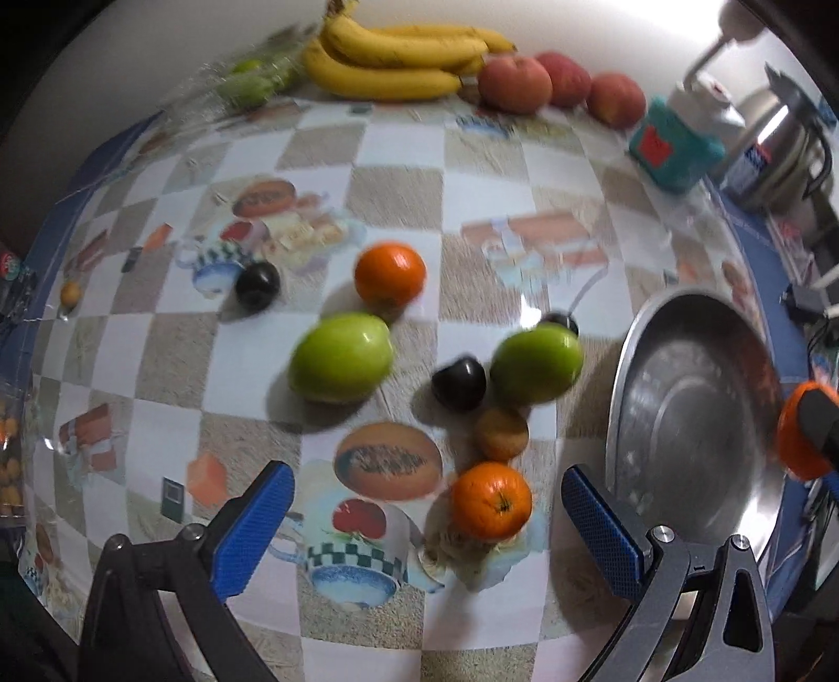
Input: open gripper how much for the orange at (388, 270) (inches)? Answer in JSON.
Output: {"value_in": 1.4}
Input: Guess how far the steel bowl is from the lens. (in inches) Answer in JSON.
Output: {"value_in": 6.7}
